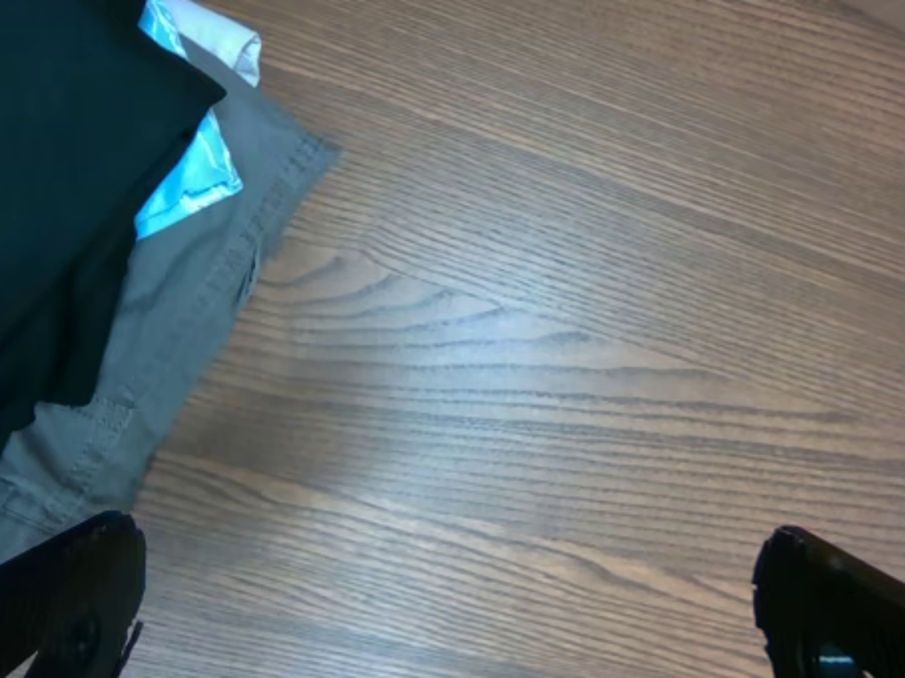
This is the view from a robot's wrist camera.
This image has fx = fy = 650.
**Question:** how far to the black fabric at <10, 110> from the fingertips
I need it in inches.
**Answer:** About 8.4in straight-line.

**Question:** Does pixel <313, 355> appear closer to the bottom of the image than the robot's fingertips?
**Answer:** No.

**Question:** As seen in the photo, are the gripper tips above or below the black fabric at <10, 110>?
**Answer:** In the photo, the gripper tips are below the black fabric at <10, 110>.

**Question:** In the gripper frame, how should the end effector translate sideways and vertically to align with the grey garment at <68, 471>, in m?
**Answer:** Shift 0.159m to the left and 0.100m down.

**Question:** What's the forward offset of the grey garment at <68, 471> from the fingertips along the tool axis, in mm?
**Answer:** About 139mm.

